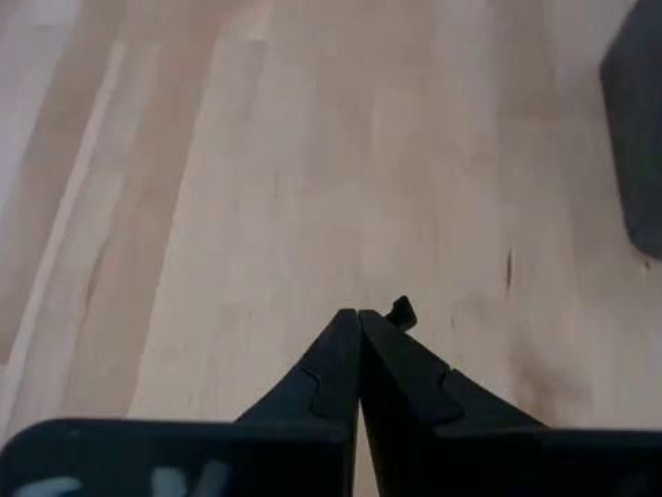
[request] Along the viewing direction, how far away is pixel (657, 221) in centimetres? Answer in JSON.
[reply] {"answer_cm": 28.4}
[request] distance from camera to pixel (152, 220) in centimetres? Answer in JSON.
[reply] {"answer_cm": 32.6}
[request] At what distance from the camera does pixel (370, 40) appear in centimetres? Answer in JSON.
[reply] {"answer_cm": 38.5}
